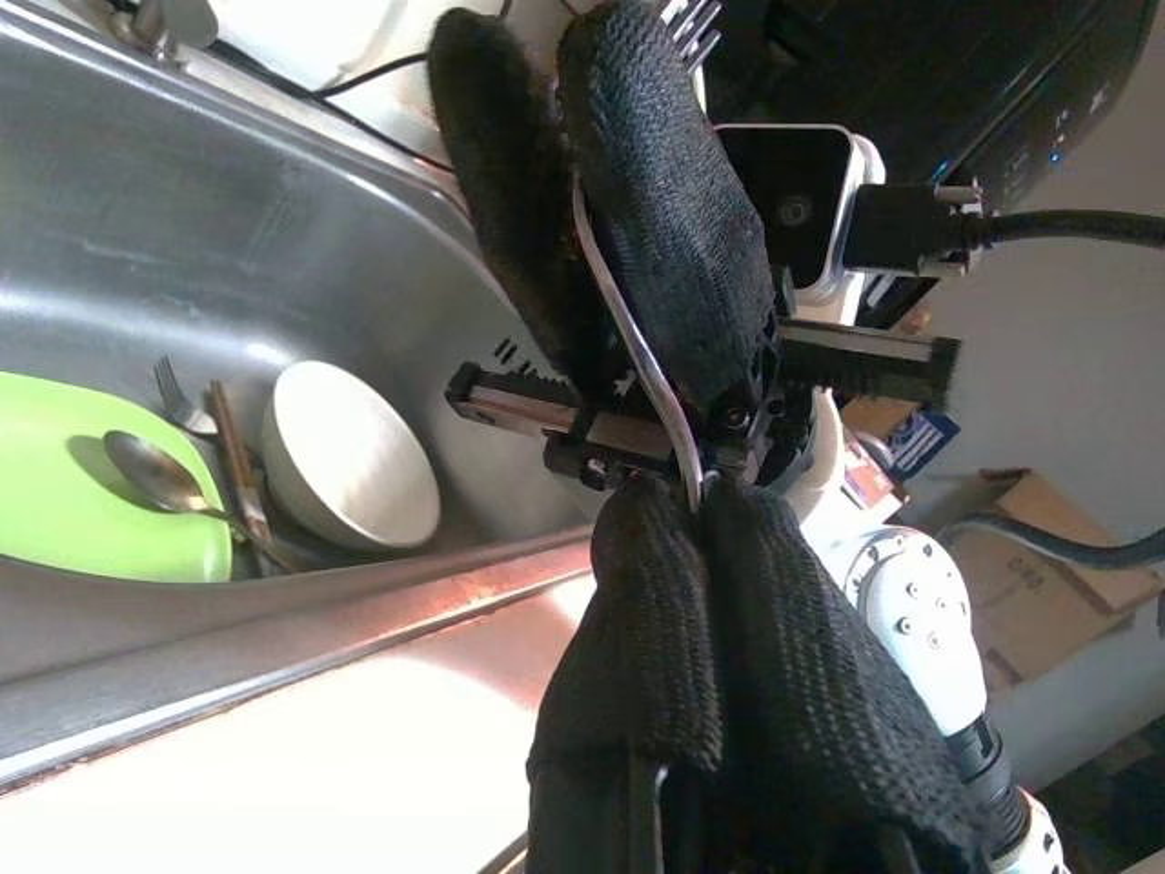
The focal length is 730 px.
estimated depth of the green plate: 39cm
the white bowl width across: 16cm
